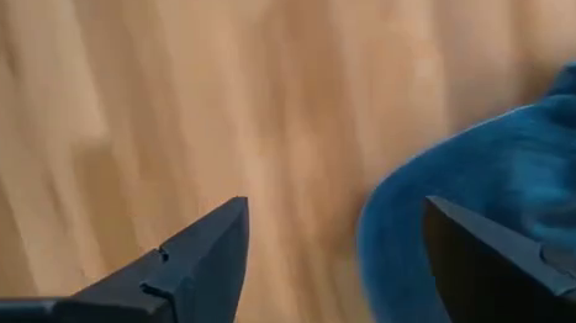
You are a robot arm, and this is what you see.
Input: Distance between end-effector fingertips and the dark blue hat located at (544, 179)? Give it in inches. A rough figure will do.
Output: 6 inches
